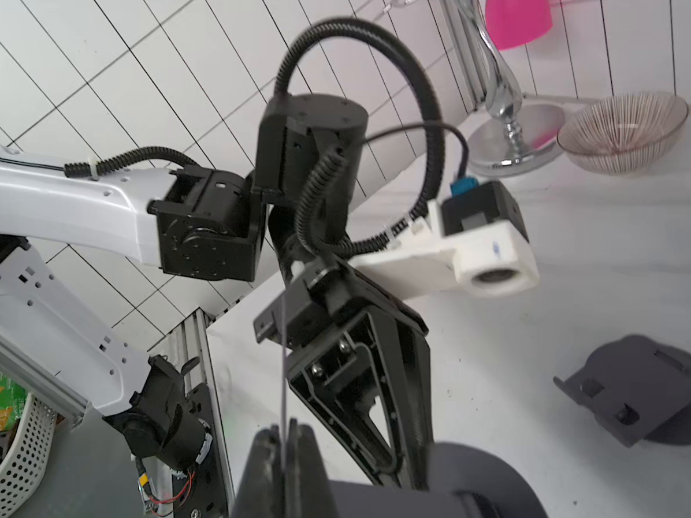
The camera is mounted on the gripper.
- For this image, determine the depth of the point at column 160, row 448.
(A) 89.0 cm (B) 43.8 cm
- (B)
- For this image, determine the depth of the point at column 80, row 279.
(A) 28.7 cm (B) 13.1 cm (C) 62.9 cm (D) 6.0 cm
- (C)
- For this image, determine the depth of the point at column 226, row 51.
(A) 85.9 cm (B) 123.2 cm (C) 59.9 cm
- (C)
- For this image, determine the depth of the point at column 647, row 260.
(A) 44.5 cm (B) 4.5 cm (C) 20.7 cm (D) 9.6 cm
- (A)
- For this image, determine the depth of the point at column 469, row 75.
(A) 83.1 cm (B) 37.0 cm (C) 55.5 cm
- (A)
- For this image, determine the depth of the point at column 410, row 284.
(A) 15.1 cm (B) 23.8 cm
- (B)
